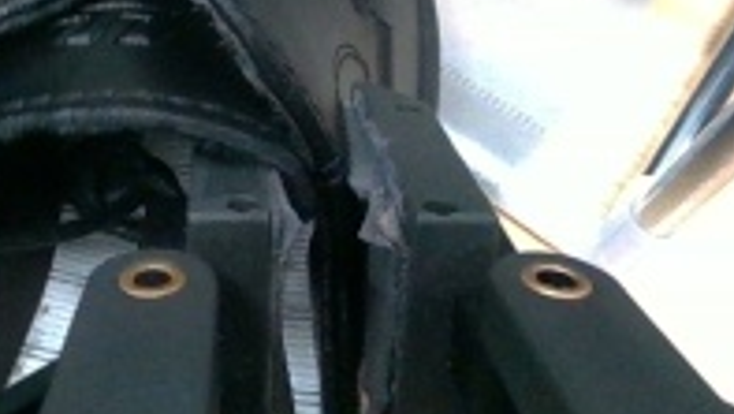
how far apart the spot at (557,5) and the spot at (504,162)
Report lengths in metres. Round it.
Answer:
0.06m
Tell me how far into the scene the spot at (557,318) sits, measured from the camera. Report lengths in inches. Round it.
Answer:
3in
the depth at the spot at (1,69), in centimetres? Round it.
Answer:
9cm
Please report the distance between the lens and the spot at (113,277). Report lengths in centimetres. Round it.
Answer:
7cm
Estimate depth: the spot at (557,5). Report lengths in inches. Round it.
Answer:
9in
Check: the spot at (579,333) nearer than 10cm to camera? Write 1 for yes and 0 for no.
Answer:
1
